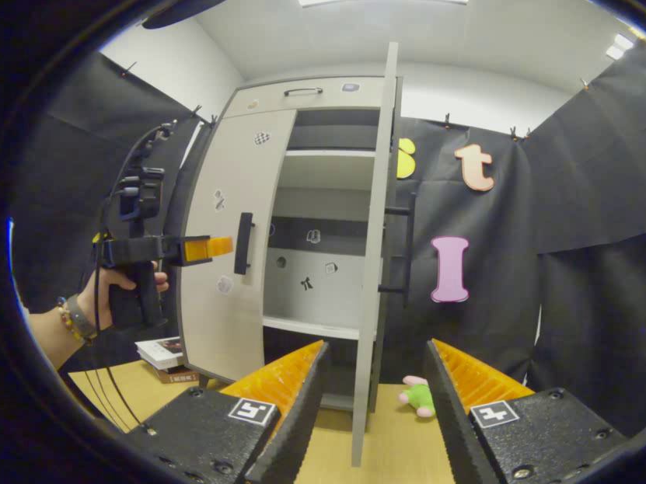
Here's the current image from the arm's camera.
camera depth of point [492, 142]:
938 mm
closest between point [513, 168] and point [181, 319]:
point [181, 319]
point [509, 384] camera distance:
66 mm
estimated depth of point [224, 198]:
584 mm
true distance point [181, 319] to point [509, 384]:
724 mm
point-to-point distance point [481, 343]–point [475, 232]:
572 mm
point [475, 232] range from camera:
906 mm
